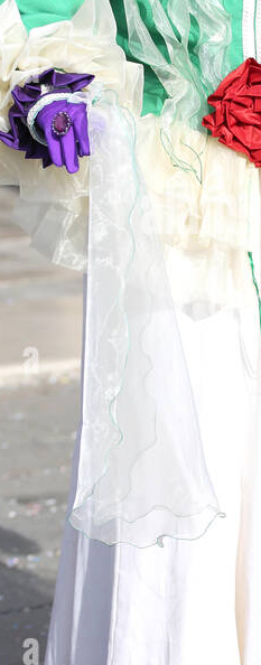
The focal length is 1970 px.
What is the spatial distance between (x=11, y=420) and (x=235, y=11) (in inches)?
116

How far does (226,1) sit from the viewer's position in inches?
115

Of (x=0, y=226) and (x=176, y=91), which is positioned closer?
(x=176, y=91)

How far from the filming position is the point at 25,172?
2.87m

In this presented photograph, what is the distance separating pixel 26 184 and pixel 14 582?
5.34 feet

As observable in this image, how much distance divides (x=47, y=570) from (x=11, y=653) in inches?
21.0

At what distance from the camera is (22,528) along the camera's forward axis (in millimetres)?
4686

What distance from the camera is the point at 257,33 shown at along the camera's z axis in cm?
295

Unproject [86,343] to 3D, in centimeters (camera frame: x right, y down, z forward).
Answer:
(-6, 2, 284)

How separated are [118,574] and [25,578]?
1431 millimetres

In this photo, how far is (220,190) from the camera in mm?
2894

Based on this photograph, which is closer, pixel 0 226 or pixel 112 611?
pixel 112 611

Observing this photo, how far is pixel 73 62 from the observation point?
2.80 m

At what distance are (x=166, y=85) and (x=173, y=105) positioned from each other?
0.03 meters

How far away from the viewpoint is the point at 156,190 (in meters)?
2.88

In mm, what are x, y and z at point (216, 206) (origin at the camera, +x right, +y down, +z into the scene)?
(127, -186, 2891)

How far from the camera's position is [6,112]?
9.19 feet

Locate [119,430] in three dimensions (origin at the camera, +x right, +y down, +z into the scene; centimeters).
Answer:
(-2, 14, 278)

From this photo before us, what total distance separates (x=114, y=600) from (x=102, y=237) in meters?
0.55

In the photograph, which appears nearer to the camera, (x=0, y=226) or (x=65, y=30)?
(x=65, y=30)

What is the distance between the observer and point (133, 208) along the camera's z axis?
111 inches
